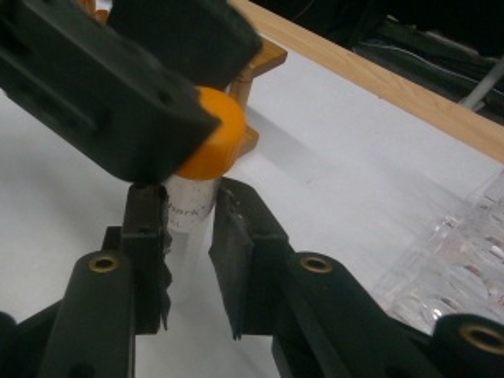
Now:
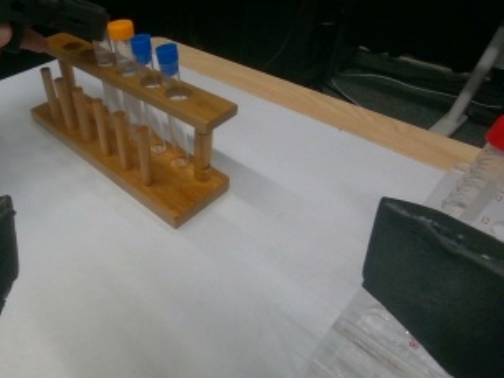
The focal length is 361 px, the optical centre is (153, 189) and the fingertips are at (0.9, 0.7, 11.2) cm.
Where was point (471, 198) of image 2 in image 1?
out of view
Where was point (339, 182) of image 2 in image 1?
[376, 154]
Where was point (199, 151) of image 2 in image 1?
[235, 99]
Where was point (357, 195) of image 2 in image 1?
[395, 171]
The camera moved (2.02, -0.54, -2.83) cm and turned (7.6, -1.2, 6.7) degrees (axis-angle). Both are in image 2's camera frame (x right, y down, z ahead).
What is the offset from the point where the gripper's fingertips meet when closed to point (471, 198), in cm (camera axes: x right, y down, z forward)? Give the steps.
Match in image 1: out of view, so can't triangulate
Depth by eye ≈ 18.7 cm
Right of the camera ≈ 16.7 cm
Down from the camera ≈ 0.5 cm
Offset = (right, down, depth) - fingertips = (16.7, 0.5, 18.7) - (0.9, 0.7, 11.2) = (15.8, -0.2, 7.5) cm
Would the fingertips close on that exact spot? no
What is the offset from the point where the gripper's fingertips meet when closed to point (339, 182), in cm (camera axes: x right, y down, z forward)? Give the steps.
Match in image 1: (376, 154)
Lens distortion: small
With the camera's turn undone = (376, 154) rotated by (-7.6, 1.2, -6.7) degrees = (382, 175)
Disparity in x = 382 - 339 = 43 px
Pixels from centre = 382 - 153 = 229 px
Depth = (focal length · move right - pixels from centre · move ahead) / disparity = (361 · 2.02 - 229 · (-2.83)) / 43 = (729.22 - (-648.07)) / 43 = 1377.29 / 43 = 32.0 cm
Right of the camera ≈ 16.6 cm
Down from the camera ≈ -0.6 cm
Offset = (right, down, depth) - fingertips = (16.6, -0.6, 32.0) - (0.9, 0.7, 11.2) = (15.7, -1.3, 20.8) cm
Would the fingertips close on that exact spot? no
